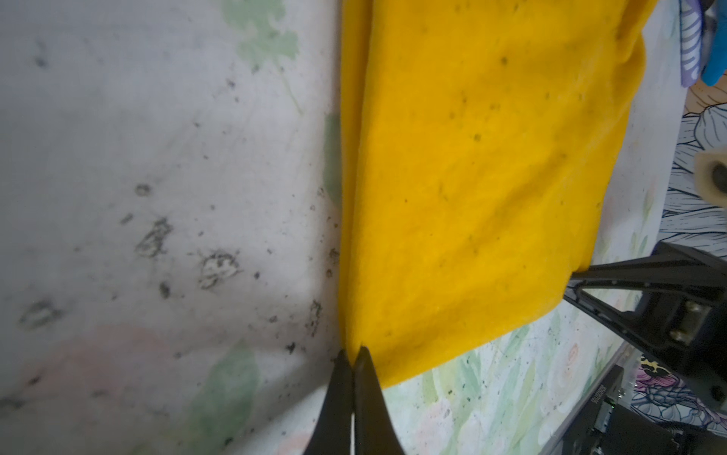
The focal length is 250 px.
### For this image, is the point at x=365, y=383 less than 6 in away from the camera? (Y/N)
Y

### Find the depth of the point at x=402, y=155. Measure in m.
About 0.088 m

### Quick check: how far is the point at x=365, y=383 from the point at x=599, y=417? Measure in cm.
About 44.5 cm

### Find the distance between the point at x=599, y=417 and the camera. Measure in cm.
About 32.7 cm

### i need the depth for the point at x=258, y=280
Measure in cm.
About 7.8 cm

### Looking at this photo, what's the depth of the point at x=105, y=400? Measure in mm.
About 62 mm

